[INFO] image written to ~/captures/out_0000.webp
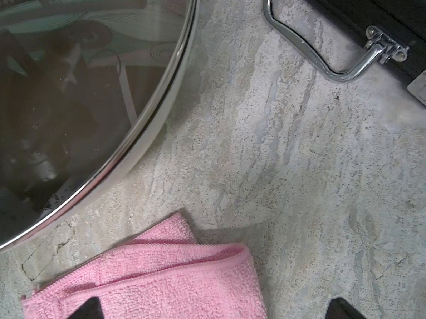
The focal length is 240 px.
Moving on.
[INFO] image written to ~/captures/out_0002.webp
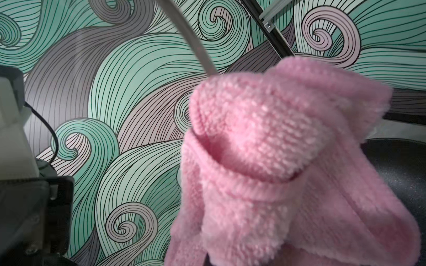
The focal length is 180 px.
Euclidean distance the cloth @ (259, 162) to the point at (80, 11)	71.8cm
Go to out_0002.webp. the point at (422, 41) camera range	28.2cm
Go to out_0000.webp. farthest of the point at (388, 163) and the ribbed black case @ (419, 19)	The point at (388, 163)
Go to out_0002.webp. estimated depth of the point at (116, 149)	63.2cm
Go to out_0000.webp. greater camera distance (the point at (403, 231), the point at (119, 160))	The point at (403, 231)
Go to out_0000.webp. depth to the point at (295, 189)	19.8cm
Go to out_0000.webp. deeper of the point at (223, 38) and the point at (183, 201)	The point at (223, 38)
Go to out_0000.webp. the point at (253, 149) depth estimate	21.1cm
